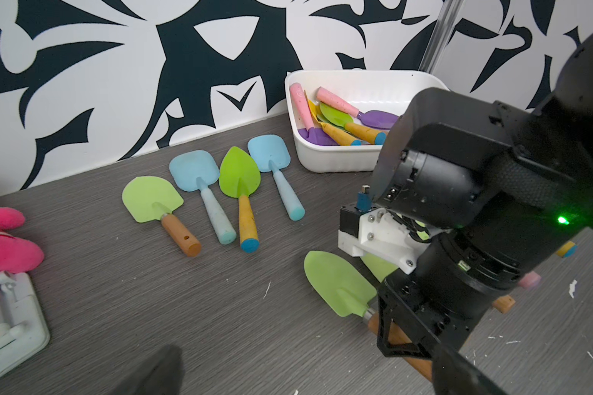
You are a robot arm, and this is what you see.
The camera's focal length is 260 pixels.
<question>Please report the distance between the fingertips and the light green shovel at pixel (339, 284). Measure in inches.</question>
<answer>9.6</answer>
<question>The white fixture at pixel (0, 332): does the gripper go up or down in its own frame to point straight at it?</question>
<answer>down</answer>
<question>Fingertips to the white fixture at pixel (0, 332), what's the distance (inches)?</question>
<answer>14.5</answer>
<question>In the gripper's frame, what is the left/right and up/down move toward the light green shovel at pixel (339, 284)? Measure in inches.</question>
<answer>2.0 to the right, then 5.4 down</answer>
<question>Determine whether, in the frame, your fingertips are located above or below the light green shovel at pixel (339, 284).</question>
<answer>below</answer>
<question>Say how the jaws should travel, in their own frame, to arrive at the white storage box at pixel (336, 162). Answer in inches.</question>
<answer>2.4 to the right, then 1.5 down, then 14.7 forward</answer>
